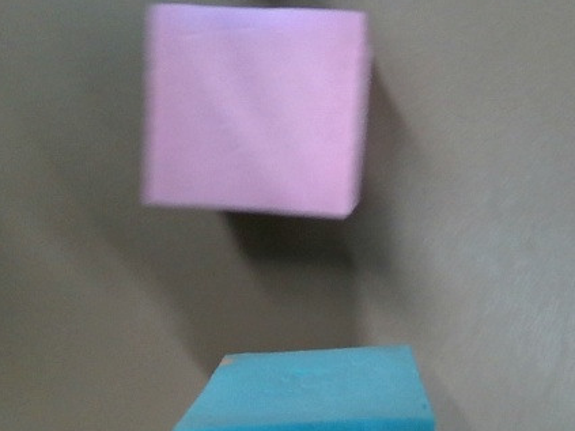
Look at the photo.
- camera depth of point [325, 397]: 13.5 centimetres
- point [284, 6] range from camera: 21.4 centimetres
- farther target (point [552, 282], point [7, 167]): Point [7, 167]
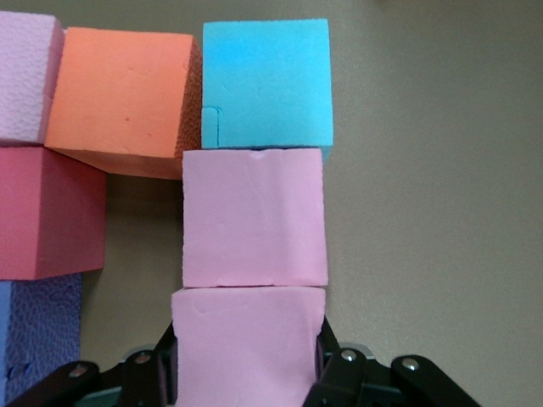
- camera depth of the pink block at [246, 343]: 12.5 centimetres
- point [131, 294] range from camera: 19.6 centimetres
- farther target (point [18, 369], point [412, 333]): Point [412, 333]
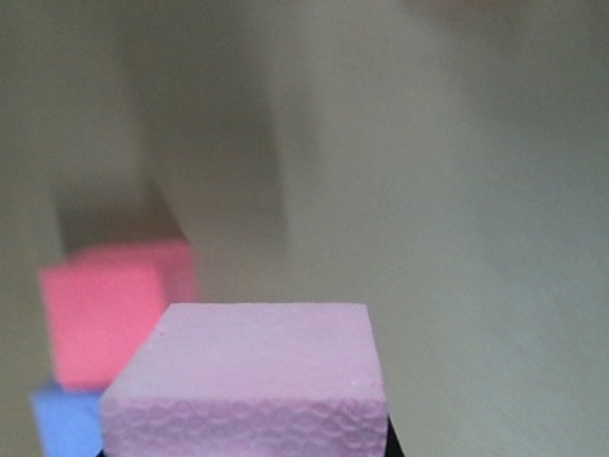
- camera depth of the red cube at [113, 311]: 28.0 centimetres
- point [290, 121] range from camera: 32.0 centimetres
- farther target (point [229, 240], the pink cube at [249, 432]): Point [229, 240]
